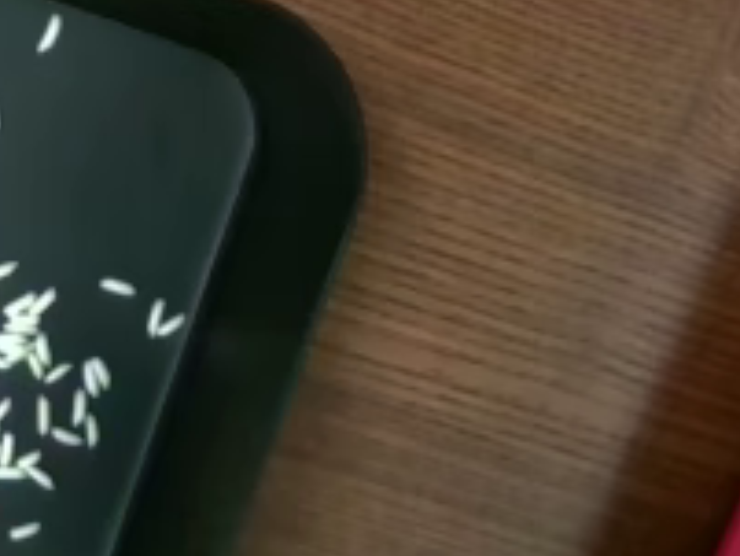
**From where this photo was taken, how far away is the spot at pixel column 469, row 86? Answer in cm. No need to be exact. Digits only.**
22

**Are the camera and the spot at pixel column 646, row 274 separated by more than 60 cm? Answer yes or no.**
no

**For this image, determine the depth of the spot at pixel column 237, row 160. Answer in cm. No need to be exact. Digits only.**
21

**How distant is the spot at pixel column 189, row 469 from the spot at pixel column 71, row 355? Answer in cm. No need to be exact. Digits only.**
3

